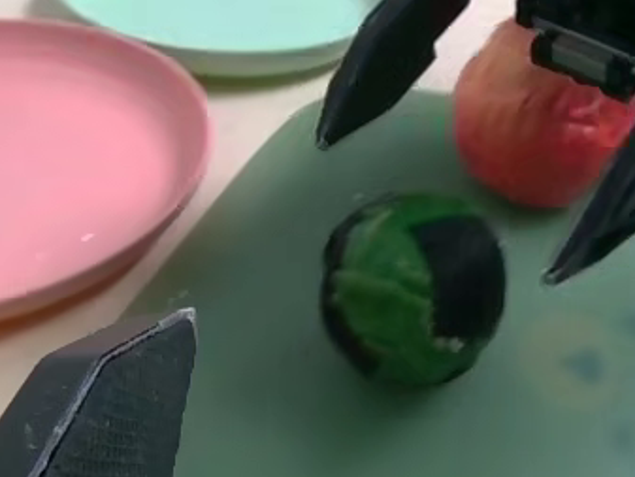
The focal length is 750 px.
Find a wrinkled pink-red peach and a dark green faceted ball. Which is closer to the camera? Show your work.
Wrinkled pink-red peach: at (547, 136), depth ≈ 28.2 cm
Dark green faceted ball: at (415, 291), depth ≈ 20.9 cm
Depths: 20.9 < 28.2
Closer to the camera: dark green faceted ball
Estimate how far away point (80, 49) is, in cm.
35.3
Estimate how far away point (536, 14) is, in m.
0.236
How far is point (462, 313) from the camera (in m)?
0.212
